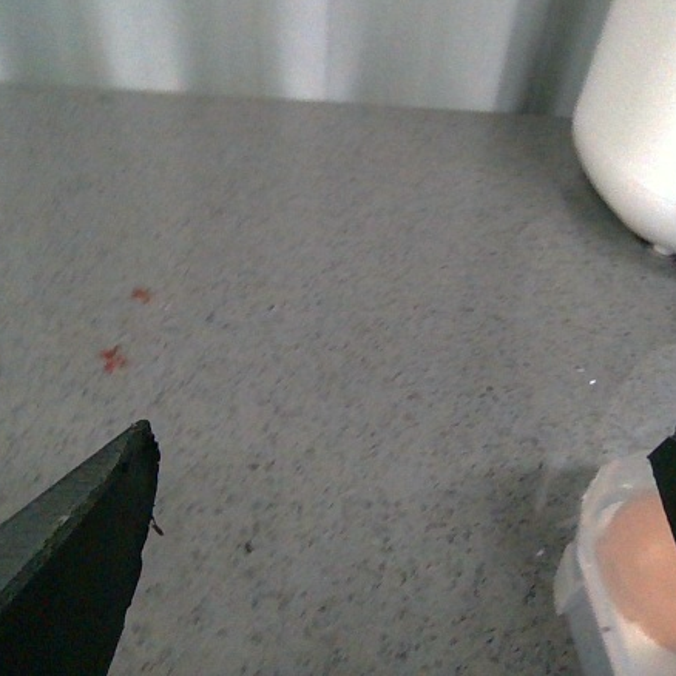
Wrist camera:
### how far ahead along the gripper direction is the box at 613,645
1.4 cm.

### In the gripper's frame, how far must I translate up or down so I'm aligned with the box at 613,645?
7.9 cm down.

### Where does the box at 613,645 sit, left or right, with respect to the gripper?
Right.

